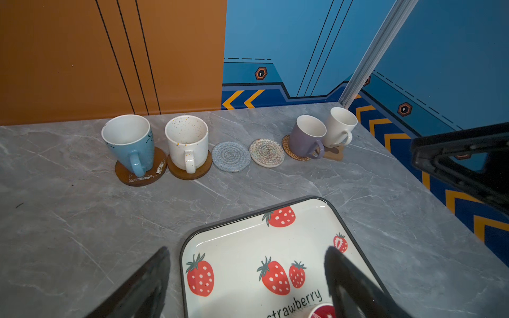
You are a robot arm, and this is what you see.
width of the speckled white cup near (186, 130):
81 millimetres.
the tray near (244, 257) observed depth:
344 millimetres.
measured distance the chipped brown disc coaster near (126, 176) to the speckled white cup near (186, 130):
161 millimetres.
